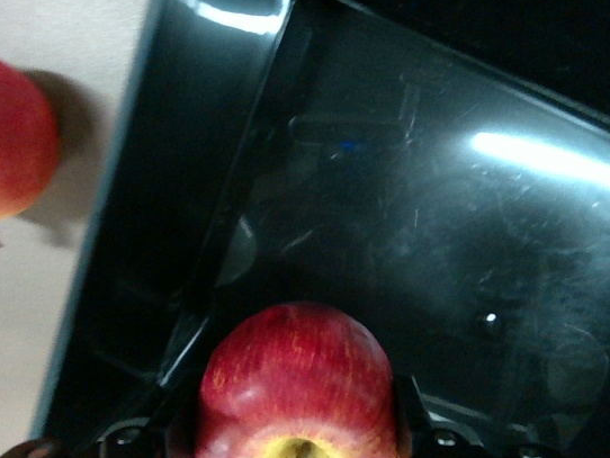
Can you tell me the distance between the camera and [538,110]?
19.2 centimetres

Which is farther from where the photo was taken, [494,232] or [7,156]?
[494,232]

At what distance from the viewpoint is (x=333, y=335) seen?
0.458 ft

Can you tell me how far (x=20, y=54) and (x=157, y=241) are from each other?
126mm

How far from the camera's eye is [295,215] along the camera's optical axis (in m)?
0.215

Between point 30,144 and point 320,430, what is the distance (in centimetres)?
16.4

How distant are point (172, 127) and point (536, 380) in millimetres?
213

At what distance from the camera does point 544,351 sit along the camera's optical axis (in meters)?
0.216

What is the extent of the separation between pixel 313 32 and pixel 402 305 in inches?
5.38

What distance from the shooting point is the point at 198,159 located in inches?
6.85

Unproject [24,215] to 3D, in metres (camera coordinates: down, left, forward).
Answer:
(-0.007, 0.147, 0.234)

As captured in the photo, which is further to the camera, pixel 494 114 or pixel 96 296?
pixel 494 114

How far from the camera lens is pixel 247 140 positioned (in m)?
0.210

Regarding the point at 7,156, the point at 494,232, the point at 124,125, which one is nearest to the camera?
the point at 124,125

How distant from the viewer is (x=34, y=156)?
189mm

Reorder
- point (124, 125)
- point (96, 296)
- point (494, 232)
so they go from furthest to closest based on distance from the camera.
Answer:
point (494, 232) > point (96, 296) > point (124, 125)

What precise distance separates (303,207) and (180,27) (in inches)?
4.26

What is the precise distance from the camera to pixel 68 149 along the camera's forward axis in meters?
0.222

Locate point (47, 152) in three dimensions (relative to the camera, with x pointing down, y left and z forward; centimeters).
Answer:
(-3.4, 11.3, 19.7)

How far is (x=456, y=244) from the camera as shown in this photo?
20.9cm

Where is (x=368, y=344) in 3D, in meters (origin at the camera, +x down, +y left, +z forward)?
(0.039, -0.021, 0.145)

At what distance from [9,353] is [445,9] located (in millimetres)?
287
